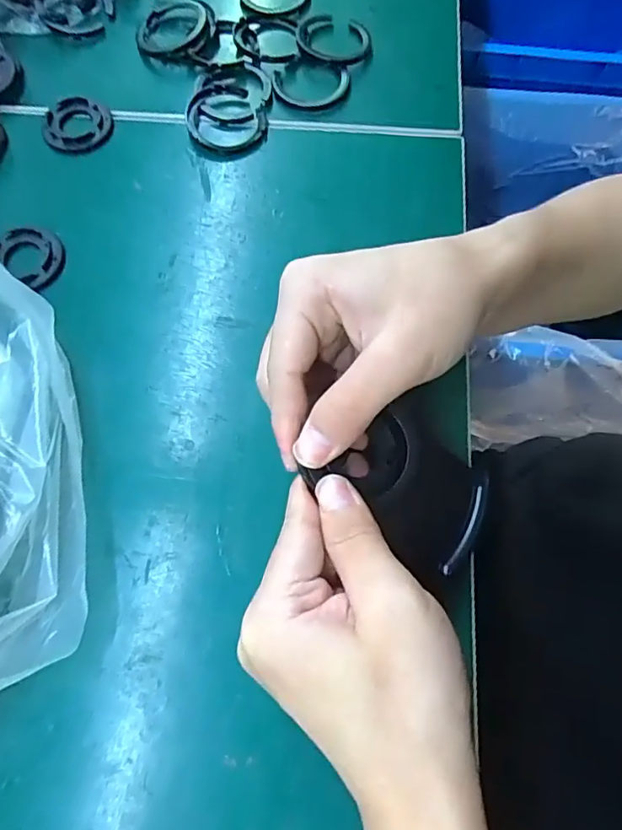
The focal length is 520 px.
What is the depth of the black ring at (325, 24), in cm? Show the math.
Edges: (295, 32), (372, 50)
Real size ≈ 5.3 cm
Size in pixels = sqrt((372 - 295)^2 + (50 - 32)^2) = 79 px
Distance = focal length * real size / size in pixels = 520 * 5.3 / 79 = 34.9 cm
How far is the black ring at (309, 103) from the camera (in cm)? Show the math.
Edges: (272, 92), (350, 88)
Real size ≈ 5.1 cm
Size in pixels = sqrt((350 - 272)^2 + (92 - 88)^2) = 78 px
Distance = focal length * real size / size in pixels = 520 * 5.1 / 78 = 34.0 cm
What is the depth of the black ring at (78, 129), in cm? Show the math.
Edges: (42, 125), (114, 125)
Real size ≈ 4.5 cm
Size in pixels = 114 - 42 = 72 px
Distance = focal length * real size / size in pixels = 520 * 4.5 / 72 = 32.5 cm
